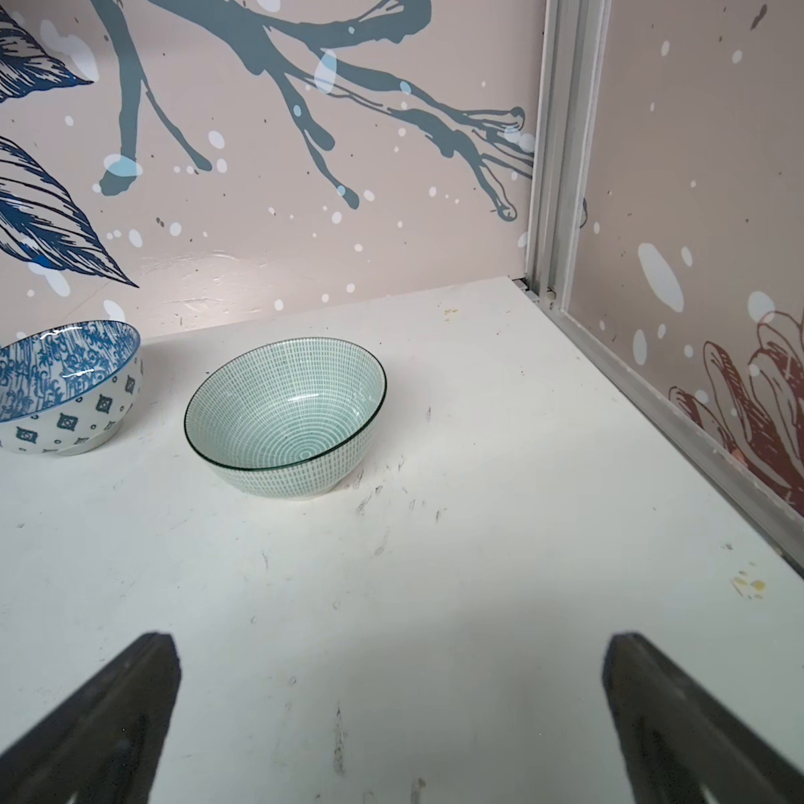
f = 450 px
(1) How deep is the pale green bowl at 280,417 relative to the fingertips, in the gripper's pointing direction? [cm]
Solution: The pale green bowl at 280,417: 20.0 cm.
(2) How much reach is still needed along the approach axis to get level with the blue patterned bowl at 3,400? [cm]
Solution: 22.6 cm in the pointing direction.
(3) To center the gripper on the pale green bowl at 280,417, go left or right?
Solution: The answer is left.
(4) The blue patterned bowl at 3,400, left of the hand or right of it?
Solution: Left, no doubt.
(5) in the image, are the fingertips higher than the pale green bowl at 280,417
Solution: No.
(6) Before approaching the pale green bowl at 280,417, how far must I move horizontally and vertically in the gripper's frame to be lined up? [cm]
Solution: In the gripper's frame, pointing the fingers straight at the pale green bowl at 280,417 calls for a shift of 7.3 cm to the left and 5.7 cm down.
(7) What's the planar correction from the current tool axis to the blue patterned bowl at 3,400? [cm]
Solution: Go 28.0 cm to the left and 5.9 cm down.
